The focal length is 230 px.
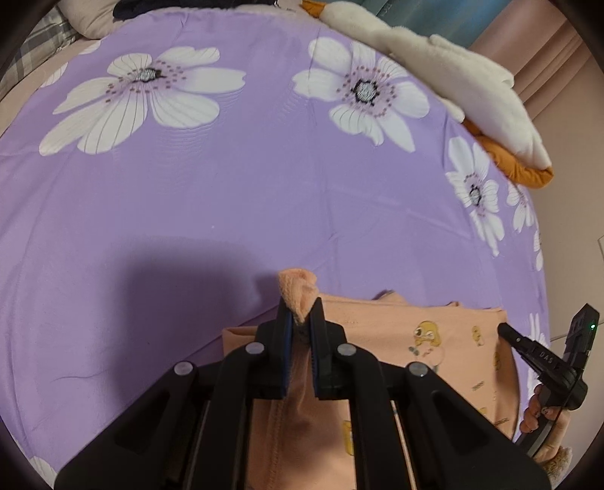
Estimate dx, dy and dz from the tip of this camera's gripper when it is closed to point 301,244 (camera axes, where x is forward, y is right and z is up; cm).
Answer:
(3.5, -0.1, 3.6)

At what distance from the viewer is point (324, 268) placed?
6.48 inches

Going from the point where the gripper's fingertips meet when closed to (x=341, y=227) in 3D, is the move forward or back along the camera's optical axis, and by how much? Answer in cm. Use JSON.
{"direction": "forward", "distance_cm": 5.8}

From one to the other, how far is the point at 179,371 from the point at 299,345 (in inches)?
2.33

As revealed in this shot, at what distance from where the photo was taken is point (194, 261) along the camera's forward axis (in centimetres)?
12.9

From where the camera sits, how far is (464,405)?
44 mm

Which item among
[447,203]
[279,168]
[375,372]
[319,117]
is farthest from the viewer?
[447,203]

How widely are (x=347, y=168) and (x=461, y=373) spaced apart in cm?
24.0

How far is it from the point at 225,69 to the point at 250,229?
24.7 centimetres

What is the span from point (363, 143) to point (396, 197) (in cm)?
8.3

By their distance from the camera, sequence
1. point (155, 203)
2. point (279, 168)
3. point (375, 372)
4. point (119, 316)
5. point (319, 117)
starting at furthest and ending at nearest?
point (319, 117) → point (279, 168) → point (155, 203) → point (119, 316) → point (375, 372)

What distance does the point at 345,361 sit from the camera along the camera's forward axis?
0.07 metres

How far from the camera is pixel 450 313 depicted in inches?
7.41

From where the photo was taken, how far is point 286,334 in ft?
0.28

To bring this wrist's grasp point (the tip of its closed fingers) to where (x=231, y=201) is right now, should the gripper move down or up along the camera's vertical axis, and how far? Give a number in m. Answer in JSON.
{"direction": "up", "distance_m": 0.066}

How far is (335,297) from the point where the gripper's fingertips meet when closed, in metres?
0.03

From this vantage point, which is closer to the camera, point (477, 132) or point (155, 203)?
point (155, 203)

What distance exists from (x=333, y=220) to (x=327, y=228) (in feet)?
0.04

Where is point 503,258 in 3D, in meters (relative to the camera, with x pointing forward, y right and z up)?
(0.342, 0.407, -0.025)

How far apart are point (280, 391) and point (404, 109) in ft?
1.40

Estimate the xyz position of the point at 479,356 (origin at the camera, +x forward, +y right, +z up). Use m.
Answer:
(0.181, 0.197, -0.123)

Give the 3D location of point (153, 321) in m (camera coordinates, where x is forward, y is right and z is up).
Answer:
(0.104, -0.084, -0.042)

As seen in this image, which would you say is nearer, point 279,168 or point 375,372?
point 375,372

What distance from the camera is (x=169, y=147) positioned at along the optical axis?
15.2cm

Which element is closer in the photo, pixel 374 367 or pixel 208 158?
pixel 374 367

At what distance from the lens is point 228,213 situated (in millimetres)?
152

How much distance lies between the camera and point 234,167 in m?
0.17
